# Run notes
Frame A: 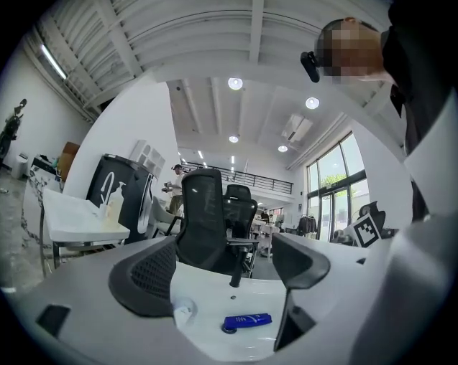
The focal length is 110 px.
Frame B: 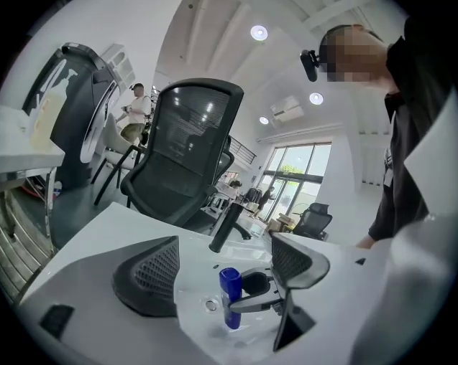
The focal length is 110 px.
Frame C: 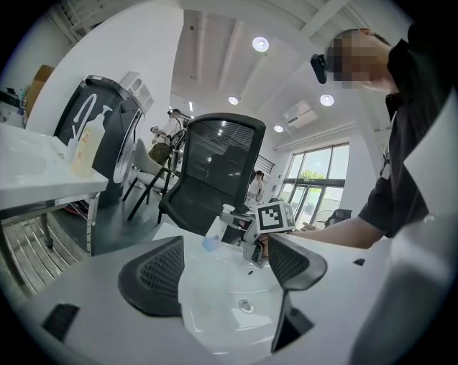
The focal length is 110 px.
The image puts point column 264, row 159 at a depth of 6.6 m.
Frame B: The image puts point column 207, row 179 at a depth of 0.4 m.
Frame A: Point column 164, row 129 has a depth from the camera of 2.7 m.
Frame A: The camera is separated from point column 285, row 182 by 6.3 m.
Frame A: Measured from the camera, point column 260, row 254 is 2.3 m away.
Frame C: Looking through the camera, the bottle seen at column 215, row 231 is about 0.3 m away.
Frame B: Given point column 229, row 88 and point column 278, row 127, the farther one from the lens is point column 278, row 127.
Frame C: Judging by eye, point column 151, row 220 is 1.0 m from the camera.
